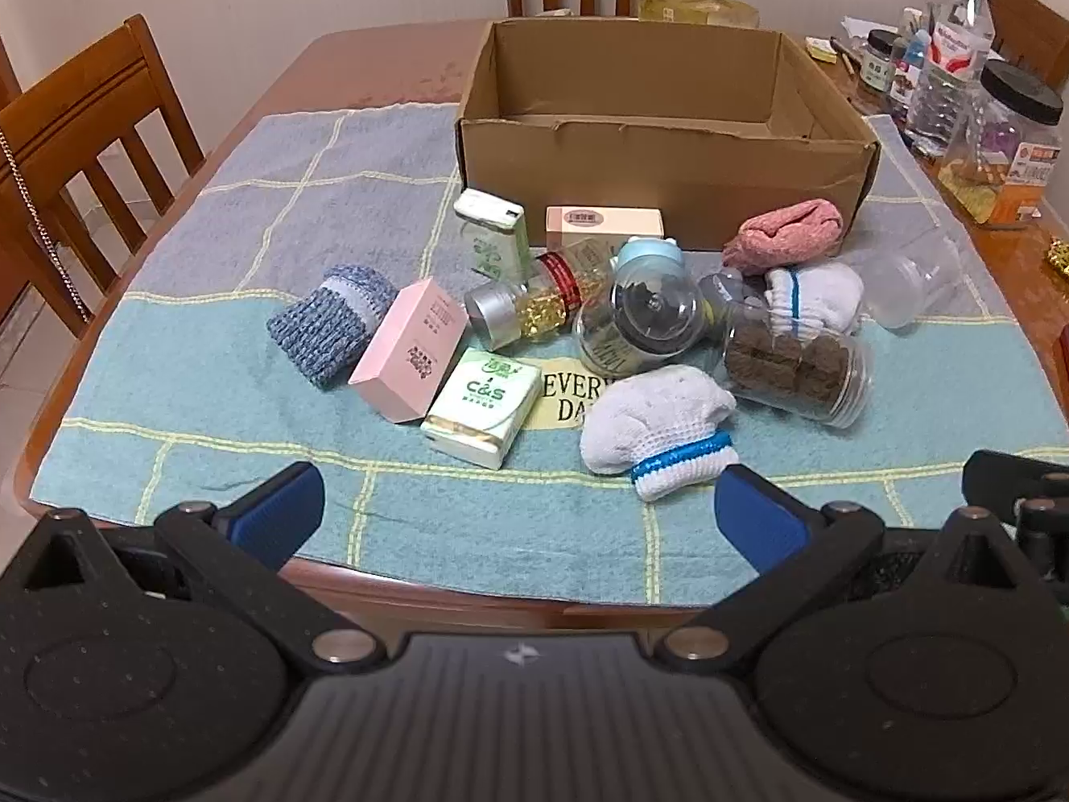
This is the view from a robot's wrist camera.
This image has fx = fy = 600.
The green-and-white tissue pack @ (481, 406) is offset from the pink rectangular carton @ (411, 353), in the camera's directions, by 1.6 inches right, 1.1 inches down and 0.3 inches back.
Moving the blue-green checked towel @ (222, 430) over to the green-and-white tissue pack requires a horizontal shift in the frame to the right.
